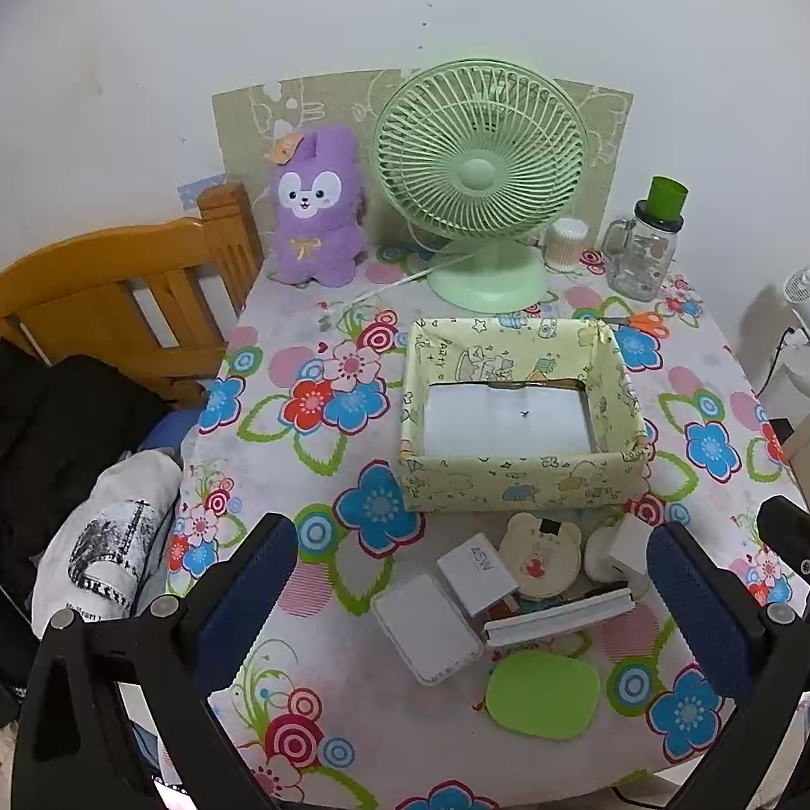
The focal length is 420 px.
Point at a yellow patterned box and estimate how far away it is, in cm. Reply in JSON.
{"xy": [512, 349], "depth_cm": 41.3}
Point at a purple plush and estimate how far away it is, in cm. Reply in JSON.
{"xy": [318, 187], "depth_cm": 47.3}
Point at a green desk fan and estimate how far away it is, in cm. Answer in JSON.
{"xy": [478, 144], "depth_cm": 33.2}
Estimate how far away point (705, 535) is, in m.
0.366
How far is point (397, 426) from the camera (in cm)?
42.8
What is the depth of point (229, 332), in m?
0.718
